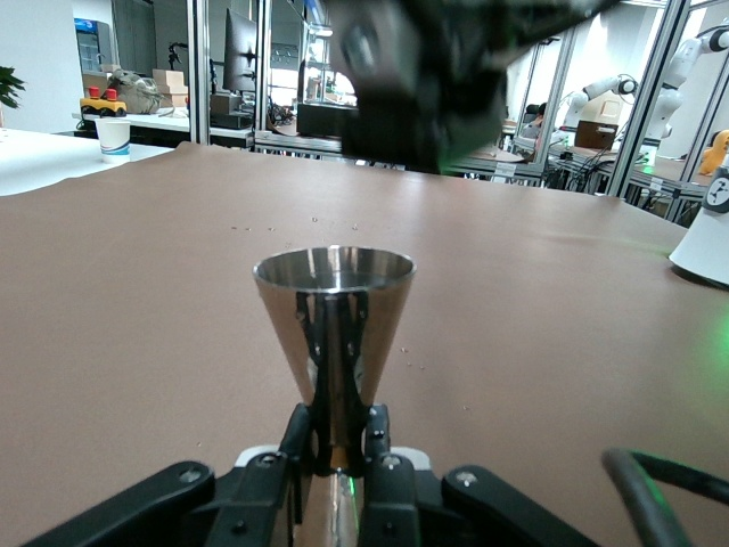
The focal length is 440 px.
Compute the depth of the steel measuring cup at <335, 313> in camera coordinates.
Approx. 10.8 centimeters.

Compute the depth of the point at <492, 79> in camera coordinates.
Approx. 19.1 centimeters.

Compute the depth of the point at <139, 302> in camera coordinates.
Approx. 37.2 centimeters.

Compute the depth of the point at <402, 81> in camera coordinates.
Approx. 18.5 centimeters.

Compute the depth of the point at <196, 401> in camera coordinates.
Approx. 26.7 centimeters.

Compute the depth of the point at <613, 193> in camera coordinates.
Approx. 124.8 centimeters.

